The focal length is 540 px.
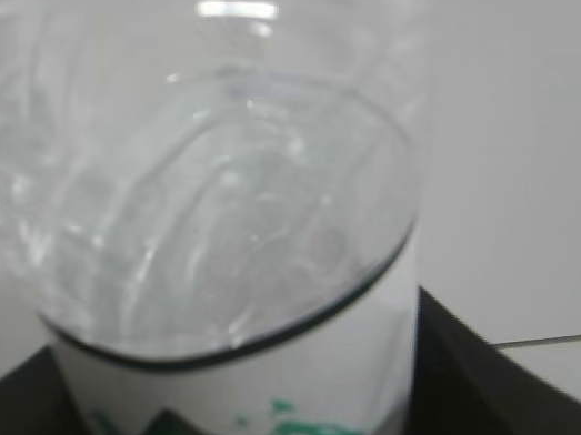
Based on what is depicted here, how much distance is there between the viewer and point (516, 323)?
333mm

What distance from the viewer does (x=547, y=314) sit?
1.071 ft

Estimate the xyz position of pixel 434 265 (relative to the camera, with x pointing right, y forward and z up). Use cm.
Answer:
(9.0, 35.0, -3.0)

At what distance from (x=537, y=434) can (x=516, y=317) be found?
0.28 meters

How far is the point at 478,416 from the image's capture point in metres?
0.08

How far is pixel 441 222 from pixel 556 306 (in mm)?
78

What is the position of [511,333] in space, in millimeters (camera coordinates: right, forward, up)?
(130, 334, -68)

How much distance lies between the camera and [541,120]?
32.0 cm

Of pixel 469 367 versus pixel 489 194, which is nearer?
pixel 469 367

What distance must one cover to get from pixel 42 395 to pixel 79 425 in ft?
0.04

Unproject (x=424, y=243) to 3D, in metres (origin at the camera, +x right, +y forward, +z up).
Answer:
(0.085, 0.350, -0.016)

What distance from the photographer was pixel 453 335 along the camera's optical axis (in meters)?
0.09

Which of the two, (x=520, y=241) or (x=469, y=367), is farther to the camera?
(x=520, y=241)

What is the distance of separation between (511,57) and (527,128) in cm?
4.2

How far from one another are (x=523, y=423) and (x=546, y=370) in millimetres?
288

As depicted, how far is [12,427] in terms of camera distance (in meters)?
0.07

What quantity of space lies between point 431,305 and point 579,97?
26.1 cm

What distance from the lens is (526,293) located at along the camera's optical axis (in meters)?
0.33

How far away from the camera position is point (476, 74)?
32.5 centimetres

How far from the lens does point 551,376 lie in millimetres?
328
